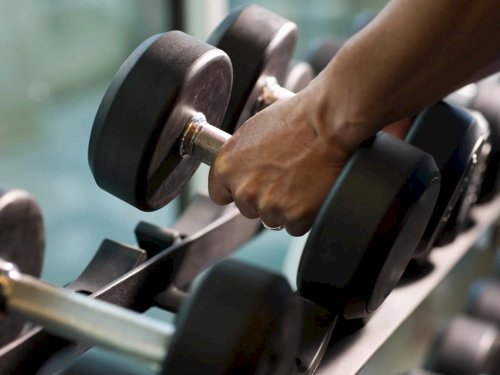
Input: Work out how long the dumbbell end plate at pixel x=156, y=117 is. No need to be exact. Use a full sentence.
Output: Judging from the image, the dumbbell end plate at pixel x=156, y=117 is about 6 inches long.
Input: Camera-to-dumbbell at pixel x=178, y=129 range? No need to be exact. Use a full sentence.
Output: In camera coordinates, the dumbbell at pixel x=178, y=129 has a depth of 38 inches.
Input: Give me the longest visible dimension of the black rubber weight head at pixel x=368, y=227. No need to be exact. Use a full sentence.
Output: Tip to tip, the black rubber weight head at pixel x=368, y=227 measures about 6 inches.
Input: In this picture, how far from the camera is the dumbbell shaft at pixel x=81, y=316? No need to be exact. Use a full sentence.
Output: The estimated depth of the dumbbell shaft at pixel x=81, y=316 from the camera is 32 inches.
